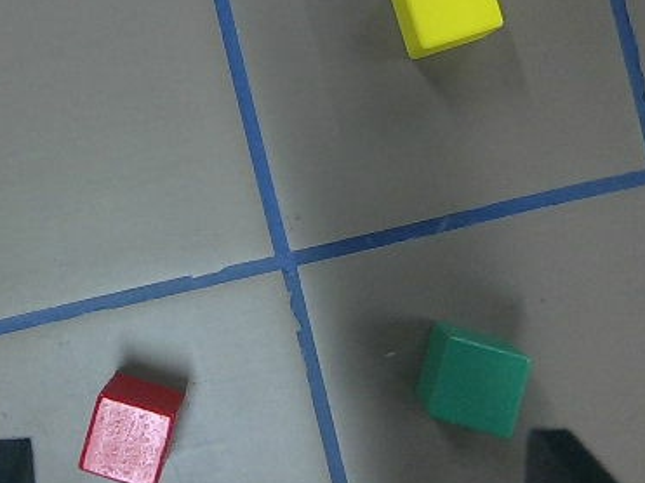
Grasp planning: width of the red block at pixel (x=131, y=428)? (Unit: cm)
The red block at pixel (x=131, y=428): about 4.9cm.
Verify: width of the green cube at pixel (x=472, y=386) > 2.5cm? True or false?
True.
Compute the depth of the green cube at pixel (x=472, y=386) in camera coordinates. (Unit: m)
That's 0.469m.
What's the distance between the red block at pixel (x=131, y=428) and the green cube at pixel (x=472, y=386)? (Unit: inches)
About 7.9in apart.
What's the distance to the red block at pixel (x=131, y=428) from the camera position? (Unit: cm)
Around 48.7cm.
